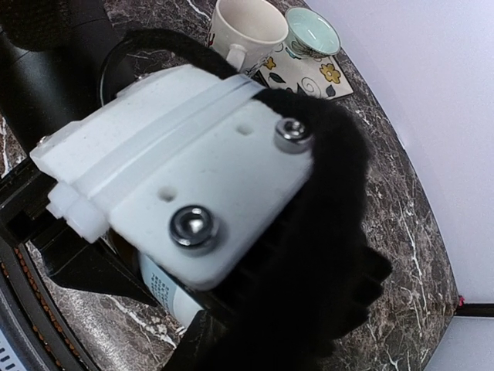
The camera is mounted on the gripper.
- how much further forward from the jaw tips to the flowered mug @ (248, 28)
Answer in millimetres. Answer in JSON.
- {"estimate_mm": 304}
